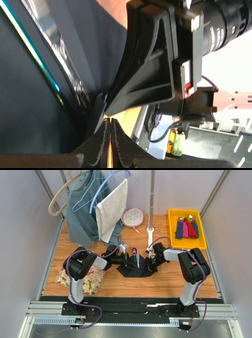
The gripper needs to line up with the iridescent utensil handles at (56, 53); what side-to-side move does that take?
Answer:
3.9 centimeters to the left
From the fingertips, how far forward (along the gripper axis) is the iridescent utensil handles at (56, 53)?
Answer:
2.9 centimeters
